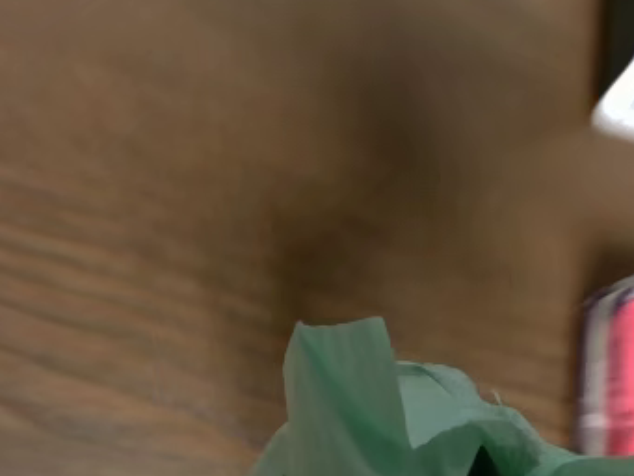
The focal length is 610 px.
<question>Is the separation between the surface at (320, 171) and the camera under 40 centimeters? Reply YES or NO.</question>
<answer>YES</answer>
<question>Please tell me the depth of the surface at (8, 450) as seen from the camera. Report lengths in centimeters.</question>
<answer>approximately 21.9 centimeters</answer>
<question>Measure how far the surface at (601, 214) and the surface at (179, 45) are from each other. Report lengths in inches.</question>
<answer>approximately 7.9 inches</answer>
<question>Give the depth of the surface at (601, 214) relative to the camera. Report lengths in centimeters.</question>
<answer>approximately 26.9 centimeters</answer>
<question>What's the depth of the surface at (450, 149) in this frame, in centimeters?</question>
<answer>approximately 26.7 centimeters</answer>
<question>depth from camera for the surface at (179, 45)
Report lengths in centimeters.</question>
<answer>approximately 26.4 centimeters</answer>
